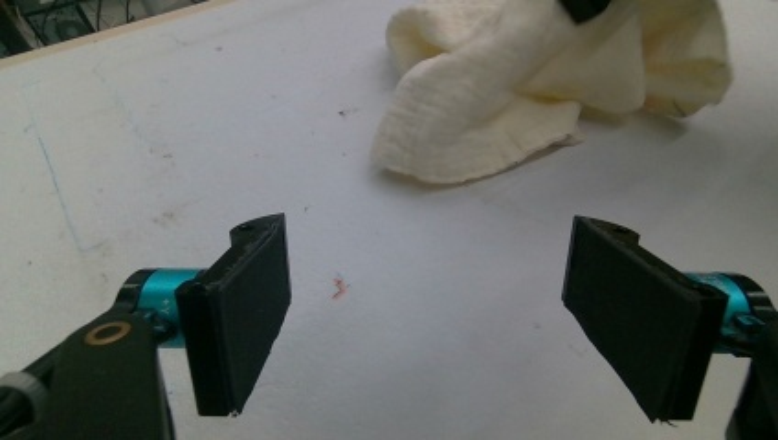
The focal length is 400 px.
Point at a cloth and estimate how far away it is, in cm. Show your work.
Location: (514, 101)
Edge pixels: (395, 92), (725, 92)
Size in the image = 725 - 395 = 330 px
Real size ≈ 18.5 cm
Depth = focal length × real size / size in the image = 400 × 18.5 / 330 = 22.4 cm
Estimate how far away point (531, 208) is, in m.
0.210
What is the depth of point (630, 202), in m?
0.210
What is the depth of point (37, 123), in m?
0.278
